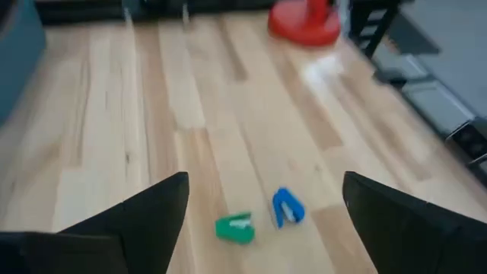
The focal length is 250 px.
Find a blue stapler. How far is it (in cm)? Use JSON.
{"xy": [288, 206], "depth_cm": 26.2}
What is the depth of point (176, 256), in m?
0.237
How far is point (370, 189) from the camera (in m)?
0.087
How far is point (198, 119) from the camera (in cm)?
34.2
